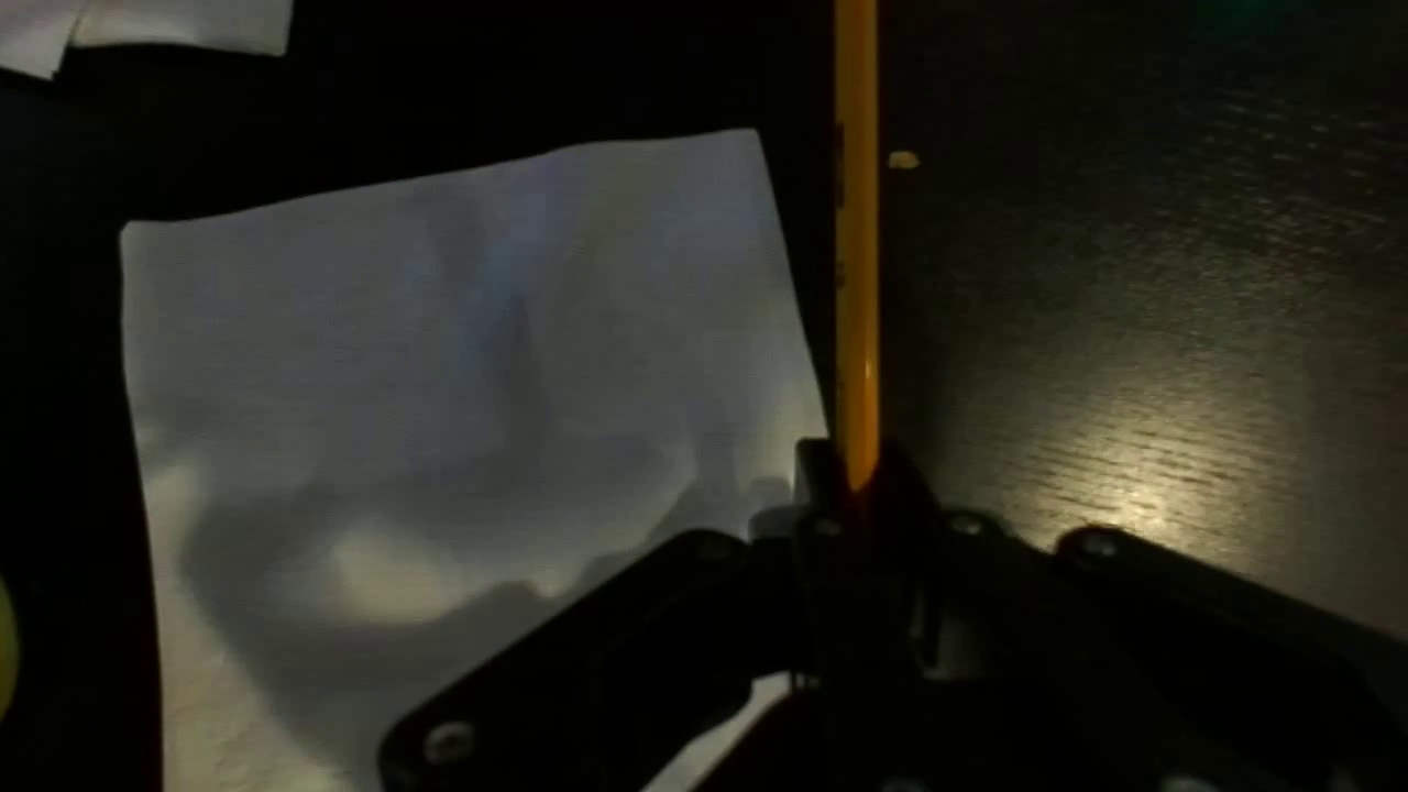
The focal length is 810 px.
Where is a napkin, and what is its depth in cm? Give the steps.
Position in the image: (473, 340)
Opposite edges: (148, 525), (822, 408)
Size in the image = √((822 - 148)² + (525 - 408)²) = 684 px
Actual size ≈ 16.4 cm
Depth = focal length × actual size / size in the image = 810 × 16.4 / 684 = 19.4 cm
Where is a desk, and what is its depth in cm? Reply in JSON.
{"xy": [1156, 287], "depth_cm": 20.6}
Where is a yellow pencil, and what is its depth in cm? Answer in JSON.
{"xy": [856, 275], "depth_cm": 15.0}
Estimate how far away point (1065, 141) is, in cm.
21.6
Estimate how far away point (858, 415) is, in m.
0.15
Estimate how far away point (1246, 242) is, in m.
0.21
